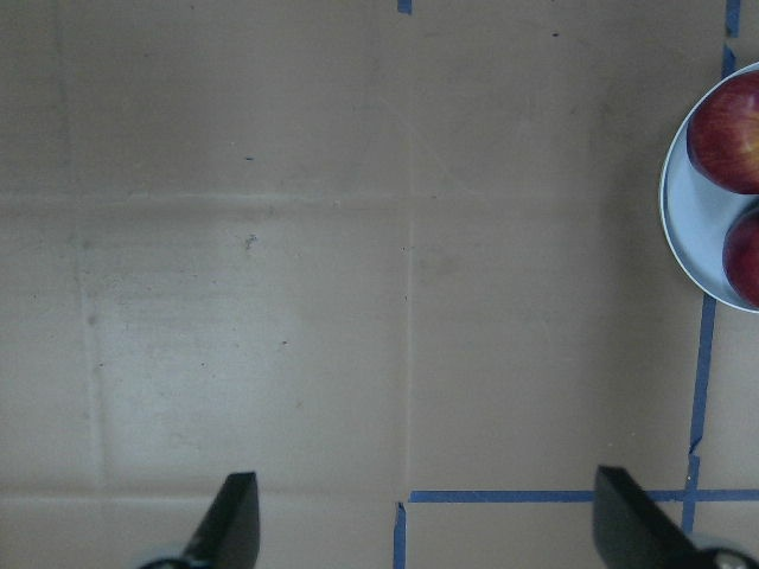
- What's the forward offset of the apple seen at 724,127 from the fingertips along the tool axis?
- Roughly 7.8 inches.
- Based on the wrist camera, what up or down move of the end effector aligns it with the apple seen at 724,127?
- Up by 5.4 inches.
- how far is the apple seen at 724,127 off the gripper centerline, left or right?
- Right by 7.8 inches.
